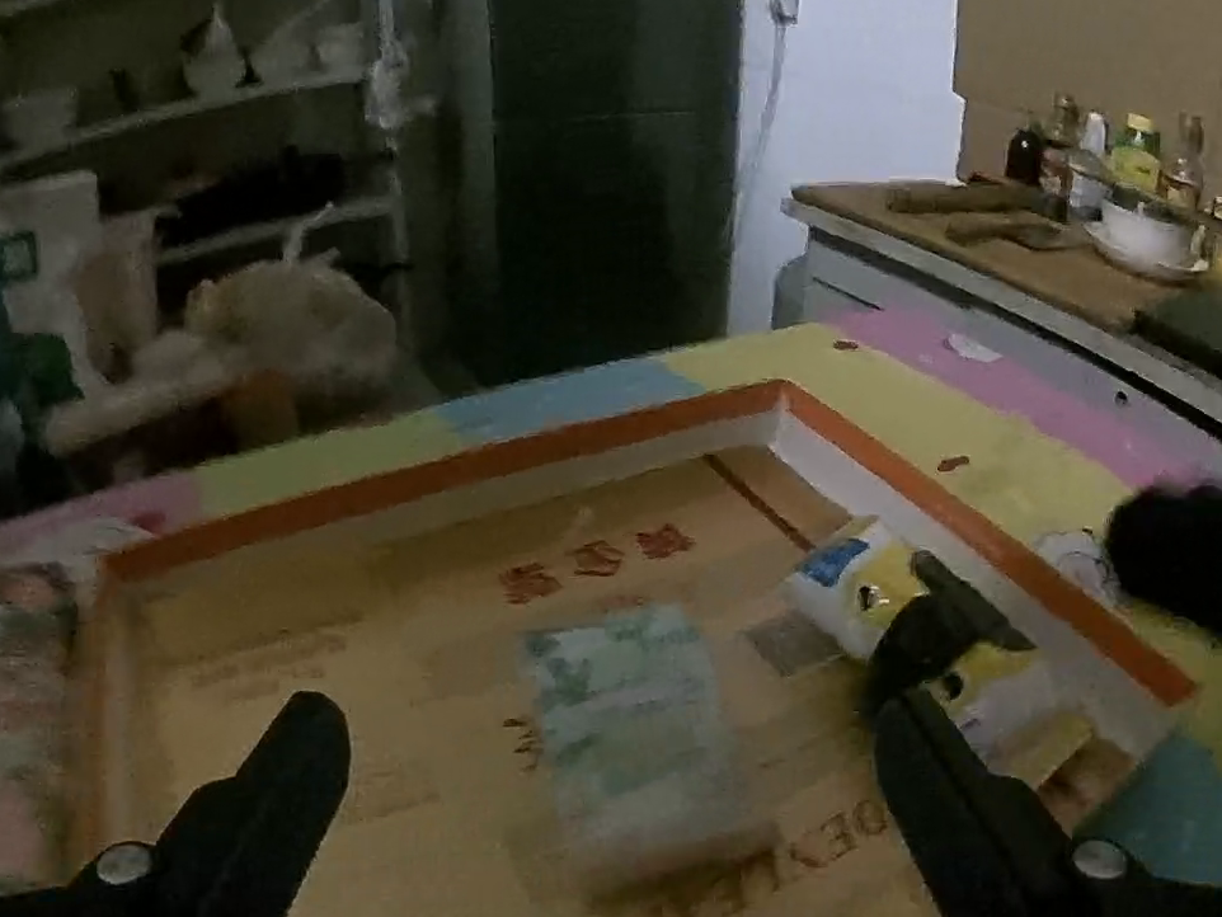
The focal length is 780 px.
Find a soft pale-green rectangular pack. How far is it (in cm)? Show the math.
Position in the image: (633, 727)
Opposite edges: (544, 772), (731, 722)
Size in the image = √((731 − 544)² + (772 − 722)²) = 194 px
Physical size ≈ 4.9 cm
Distance = focal length × physical size ÷ size in the image = 780 × 4.9 ÷ 194 = 19.7 cm
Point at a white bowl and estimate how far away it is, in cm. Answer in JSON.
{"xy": [1154, 231], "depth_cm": 82.5}
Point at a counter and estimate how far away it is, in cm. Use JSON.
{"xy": [1032, 267], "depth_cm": 85.7}
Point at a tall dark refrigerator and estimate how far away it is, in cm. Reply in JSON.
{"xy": [595, 111], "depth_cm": 172.4}
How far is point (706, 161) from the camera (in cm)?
197.2
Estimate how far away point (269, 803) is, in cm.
8.3
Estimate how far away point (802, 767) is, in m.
0.209
